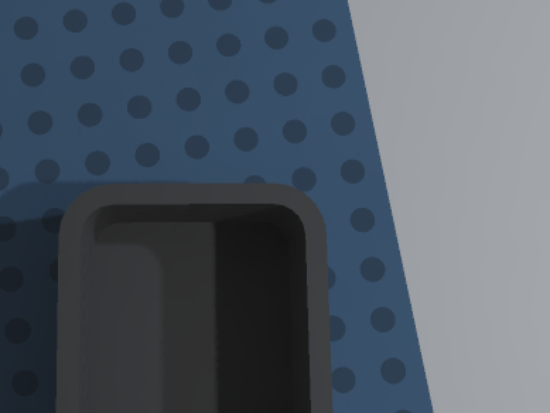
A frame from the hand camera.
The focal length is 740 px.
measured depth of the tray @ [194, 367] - 308 millimetres
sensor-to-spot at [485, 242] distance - 337 millimetres
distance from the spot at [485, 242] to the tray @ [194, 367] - 139 millimetres
